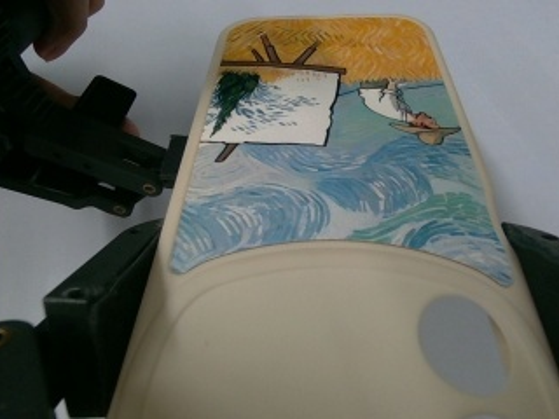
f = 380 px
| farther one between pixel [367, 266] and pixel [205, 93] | pixel [205, 93] |
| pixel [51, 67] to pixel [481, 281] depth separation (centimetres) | 22.3 |
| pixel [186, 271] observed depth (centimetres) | 7.5 |
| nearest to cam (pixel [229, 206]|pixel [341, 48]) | pixel [229, 206] |
